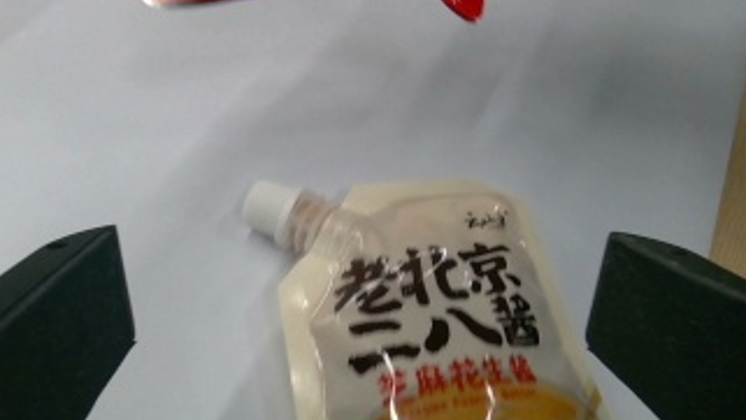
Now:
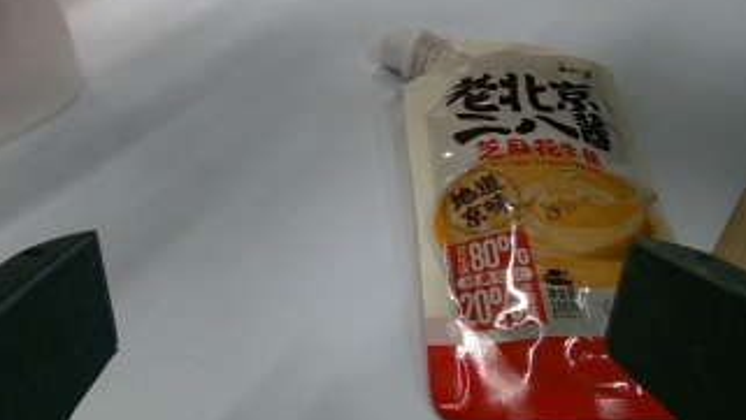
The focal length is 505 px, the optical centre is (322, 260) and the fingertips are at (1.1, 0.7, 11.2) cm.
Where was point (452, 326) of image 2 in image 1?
out of view
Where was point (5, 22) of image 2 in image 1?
out of view
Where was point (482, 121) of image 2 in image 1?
[382, 336]
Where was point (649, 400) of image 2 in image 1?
out of view
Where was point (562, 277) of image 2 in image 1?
out of view
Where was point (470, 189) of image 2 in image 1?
out of view
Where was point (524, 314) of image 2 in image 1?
out of view
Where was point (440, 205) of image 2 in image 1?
out of view
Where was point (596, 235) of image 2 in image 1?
out of view
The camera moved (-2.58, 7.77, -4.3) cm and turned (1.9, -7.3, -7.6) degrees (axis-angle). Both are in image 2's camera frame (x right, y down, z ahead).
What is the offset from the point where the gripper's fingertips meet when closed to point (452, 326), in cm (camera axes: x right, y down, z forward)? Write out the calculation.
Same point in image 1: out of view, so can't triangulate
Estimated depth ≈ 14.4 cm
Right of the camera = (x − centre x) × depth ÷ focal length = (452 − 322) × 14.4 ÷ 505 = 3.7 cm
Down from the camera = (y − centre y) × depth ÷ focal length = (326 − 260) × 14.4 ÷ 505 = 1.9 cm
From the fingertips = (right, down, depth) − fingertips = (3.7, 1.9, 14.4) − (1.1, 0.7, 11.2) = (2.6, 1.2, 3.2) cm
If I closed now, would that point be between the fingertips? no
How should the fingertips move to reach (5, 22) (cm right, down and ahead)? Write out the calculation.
Same point in image 1: out of view, so can't triangulate
Estimated depth ≈ 16.0 cm
Right of the camera ≈ -10.2 cm
Down from the camera ≈ -7.7 cm
From the fingertips = (right, down, depth) − fingertips = (-10.2, -7.7, 16.0) − (1.1, 0.7, 11.2) = (-11.3, -8.4, 4.8) cm
If I closed now, would that point be between the fingertips? no
